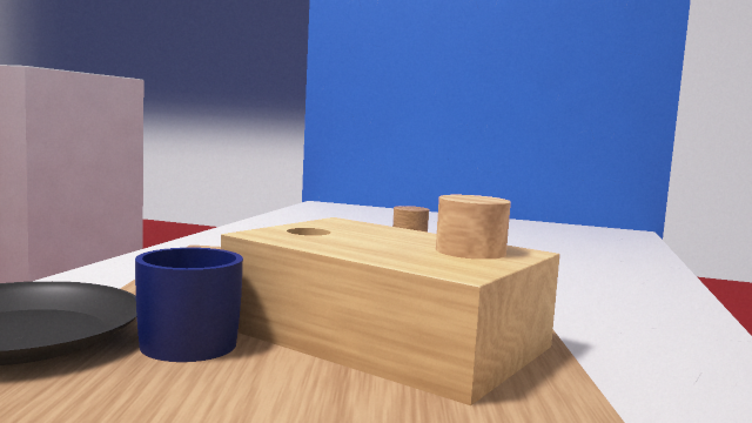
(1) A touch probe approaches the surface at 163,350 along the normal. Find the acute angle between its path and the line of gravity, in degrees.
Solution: approx. 85 deg
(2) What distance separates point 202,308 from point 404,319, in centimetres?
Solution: approx. 11.5cm
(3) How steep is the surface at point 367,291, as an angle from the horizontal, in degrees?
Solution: approx. 90 deg
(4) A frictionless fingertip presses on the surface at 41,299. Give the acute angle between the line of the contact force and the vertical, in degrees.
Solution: approx. 31 deg
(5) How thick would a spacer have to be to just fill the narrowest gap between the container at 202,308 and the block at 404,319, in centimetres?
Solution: approx. 0.6cm
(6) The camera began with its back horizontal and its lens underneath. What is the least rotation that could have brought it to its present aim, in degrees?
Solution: approx. 82 deg
